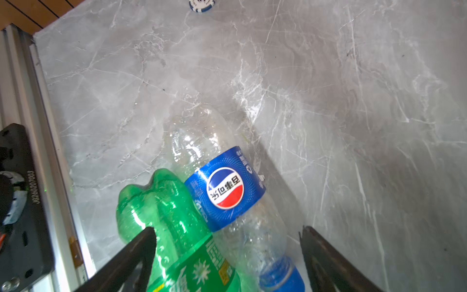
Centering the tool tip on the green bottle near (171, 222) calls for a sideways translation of 4.0 centimeters to the left.
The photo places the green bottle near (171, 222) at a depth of 11.9 centimeters.
